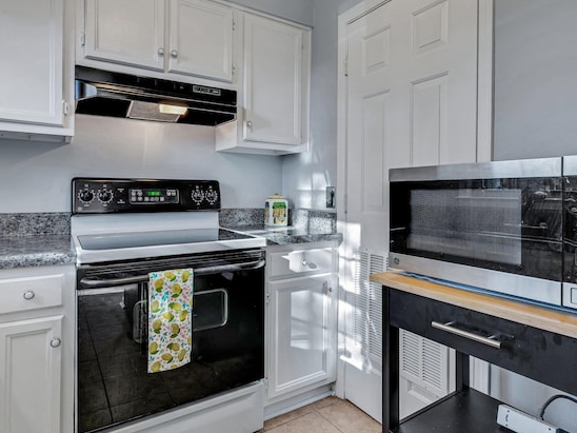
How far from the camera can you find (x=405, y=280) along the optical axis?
1184 millimetres

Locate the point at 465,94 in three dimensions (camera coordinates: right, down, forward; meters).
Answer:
(0.70, -0.48, 1.45)

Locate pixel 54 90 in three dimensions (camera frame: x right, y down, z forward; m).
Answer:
(-1.01, -0.54, 1.58)

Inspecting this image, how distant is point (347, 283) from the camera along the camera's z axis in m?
2.00

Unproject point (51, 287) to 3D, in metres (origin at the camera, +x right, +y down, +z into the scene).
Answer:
(-0.86, 0.26, 1.33)

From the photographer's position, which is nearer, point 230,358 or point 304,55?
point 230,358

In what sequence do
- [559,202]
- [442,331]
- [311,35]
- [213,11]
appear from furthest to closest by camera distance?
[311,35] → [213,11] → [442,331] → [559,202]

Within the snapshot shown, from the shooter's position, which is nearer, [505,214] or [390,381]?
[505,214]

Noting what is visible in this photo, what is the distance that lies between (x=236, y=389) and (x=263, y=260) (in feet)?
2.00

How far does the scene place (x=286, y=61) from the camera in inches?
87.8

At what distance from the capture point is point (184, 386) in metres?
1.55

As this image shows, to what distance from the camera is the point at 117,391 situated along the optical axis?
1.42 meters

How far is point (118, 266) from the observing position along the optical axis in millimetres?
1390

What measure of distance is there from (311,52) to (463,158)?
1313 millimetres

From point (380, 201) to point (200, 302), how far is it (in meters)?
0.98

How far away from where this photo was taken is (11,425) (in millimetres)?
1294

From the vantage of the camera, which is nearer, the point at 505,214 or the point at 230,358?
the point at 505,214

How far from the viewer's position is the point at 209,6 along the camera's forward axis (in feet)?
6.42

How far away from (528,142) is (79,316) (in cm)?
173

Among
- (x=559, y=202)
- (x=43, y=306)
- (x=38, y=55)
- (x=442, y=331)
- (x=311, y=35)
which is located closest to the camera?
(x=559, y=202)

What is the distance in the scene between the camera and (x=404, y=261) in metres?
1.28

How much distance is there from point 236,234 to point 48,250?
0.83 m

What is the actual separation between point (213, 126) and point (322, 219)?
2.99ft
